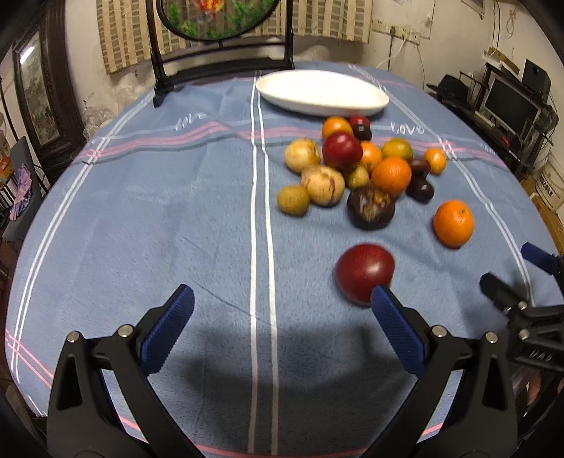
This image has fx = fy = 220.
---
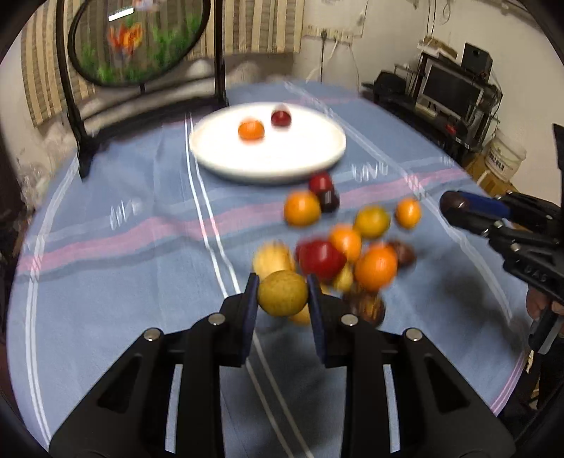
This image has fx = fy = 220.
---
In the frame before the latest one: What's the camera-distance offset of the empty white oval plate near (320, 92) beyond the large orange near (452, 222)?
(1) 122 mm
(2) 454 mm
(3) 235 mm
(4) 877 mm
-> 3
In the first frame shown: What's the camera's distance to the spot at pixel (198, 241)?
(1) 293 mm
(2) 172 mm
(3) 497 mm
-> 2
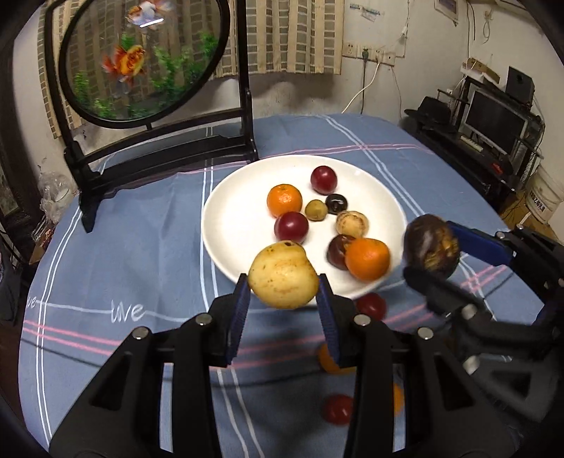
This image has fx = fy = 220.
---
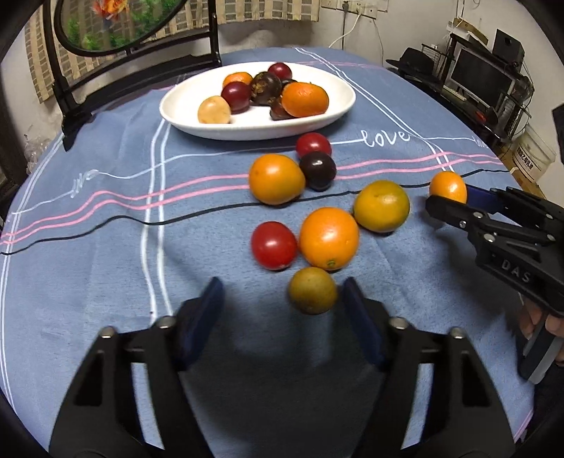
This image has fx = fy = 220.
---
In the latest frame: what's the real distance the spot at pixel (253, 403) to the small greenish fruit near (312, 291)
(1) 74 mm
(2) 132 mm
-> 1
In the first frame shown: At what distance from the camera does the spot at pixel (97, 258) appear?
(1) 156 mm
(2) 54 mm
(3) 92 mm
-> 1
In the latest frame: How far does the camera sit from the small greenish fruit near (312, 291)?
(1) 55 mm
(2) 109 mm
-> 2
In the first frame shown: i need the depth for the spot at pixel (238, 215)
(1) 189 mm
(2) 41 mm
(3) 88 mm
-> 1
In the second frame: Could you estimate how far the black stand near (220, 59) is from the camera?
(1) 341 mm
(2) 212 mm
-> 1
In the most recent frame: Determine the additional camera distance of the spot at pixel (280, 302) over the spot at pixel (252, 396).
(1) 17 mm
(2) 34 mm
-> 2
